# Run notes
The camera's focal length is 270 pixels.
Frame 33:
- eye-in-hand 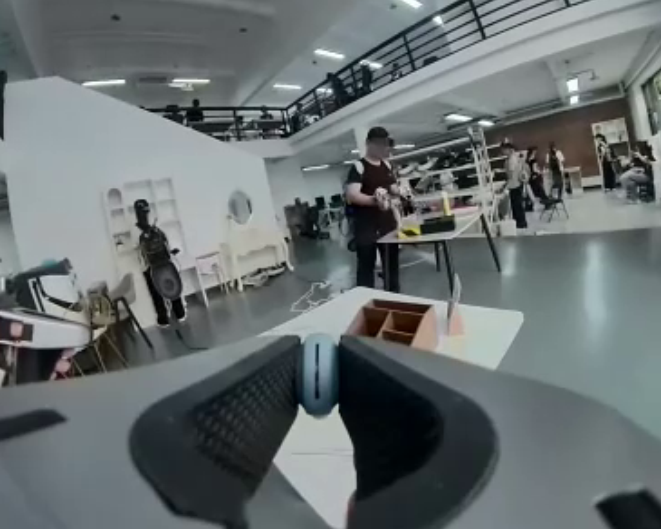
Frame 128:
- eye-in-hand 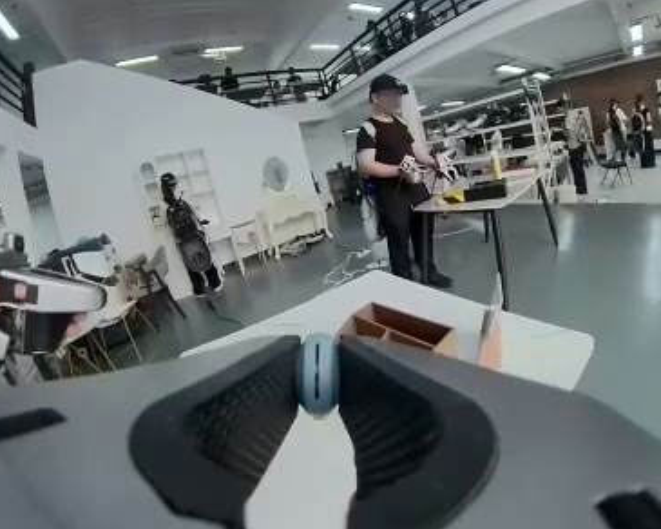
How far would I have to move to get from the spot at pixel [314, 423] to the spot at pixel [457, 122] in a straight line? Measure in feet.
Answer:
14.9
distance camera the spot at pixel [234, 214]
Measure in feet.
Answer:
12.7
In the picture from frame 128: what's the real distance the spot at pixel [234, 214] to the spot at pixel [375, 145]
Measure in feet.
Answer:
9.4
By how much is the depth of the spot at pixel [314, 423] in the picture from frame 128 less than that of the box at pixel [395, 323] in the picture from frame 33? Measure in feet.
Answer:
0.8
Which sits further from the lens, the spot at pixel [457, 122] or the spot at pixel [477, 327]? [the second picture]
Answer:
spot at pixel [457, 122]
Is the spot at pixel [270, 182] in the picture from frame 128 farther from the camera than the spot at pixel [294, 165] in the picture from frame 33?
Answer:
Nope.
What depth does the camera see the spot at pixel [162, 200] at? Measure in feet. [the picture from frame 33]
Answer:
11.4
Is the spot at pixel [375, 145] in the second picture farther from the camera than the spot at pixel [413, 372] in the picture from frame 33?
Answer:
Yep.
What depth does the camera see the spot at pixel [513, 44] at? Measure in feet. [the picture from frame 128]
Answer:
9.3
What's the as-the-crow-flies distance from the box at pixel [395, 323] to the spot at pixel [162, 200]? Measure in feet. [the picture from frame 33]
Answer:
12.8
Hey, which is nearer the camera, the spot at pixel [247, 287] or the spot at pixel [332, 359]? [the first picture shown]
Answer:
spot at pixel [332, 359]
